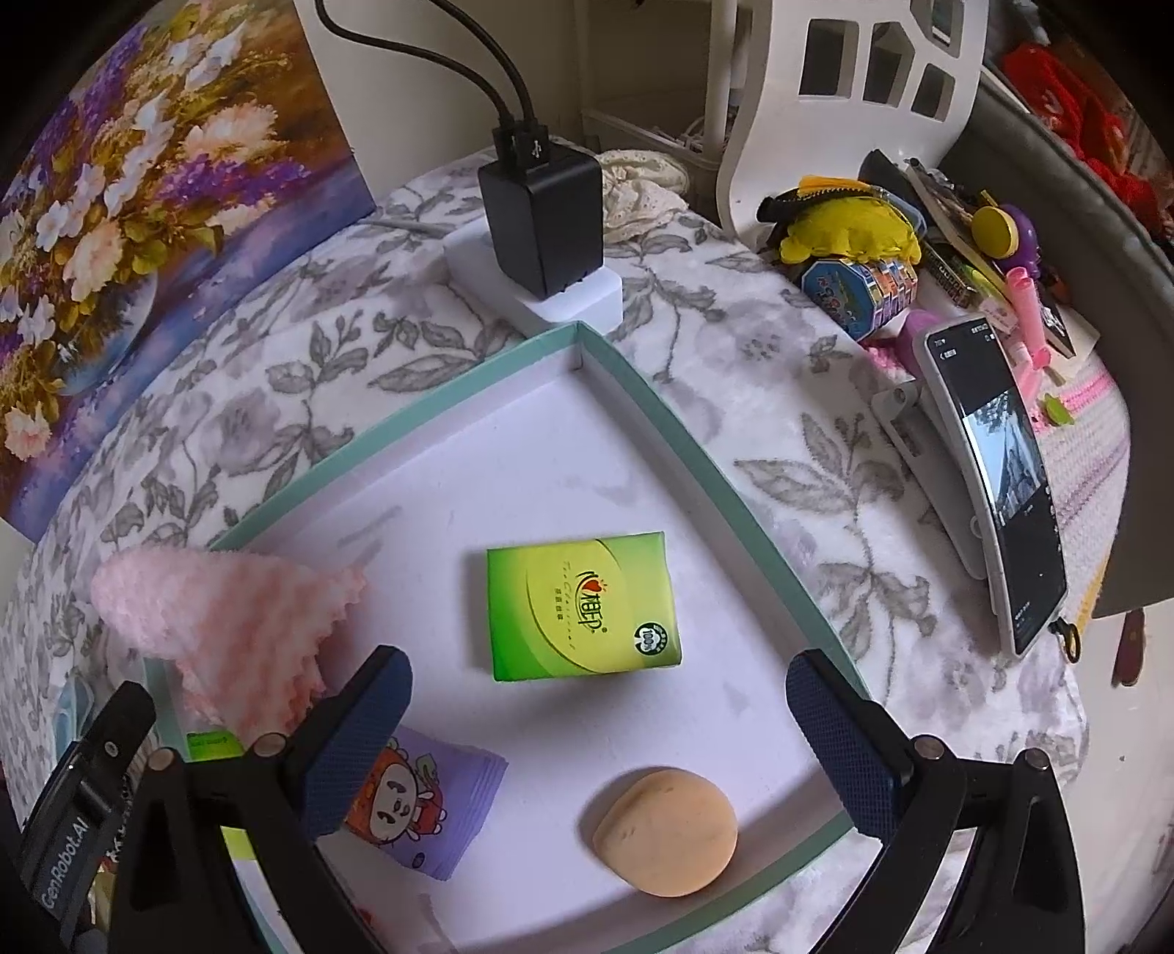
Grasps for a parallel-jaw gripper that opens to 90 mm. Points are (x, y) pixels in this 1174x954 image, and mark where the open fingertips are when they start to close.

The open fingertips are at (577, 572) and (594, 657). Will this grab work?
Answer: No

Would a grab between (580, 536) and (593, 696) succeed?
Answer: Yes

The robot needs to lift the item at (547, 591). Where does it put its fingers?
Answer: [[575, 530], [592, 707]]

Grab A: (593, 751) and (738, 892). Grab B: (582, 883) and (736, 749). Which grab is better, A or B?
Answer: B

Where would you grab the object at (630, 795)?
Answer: [[572, 861], [754, 794]]

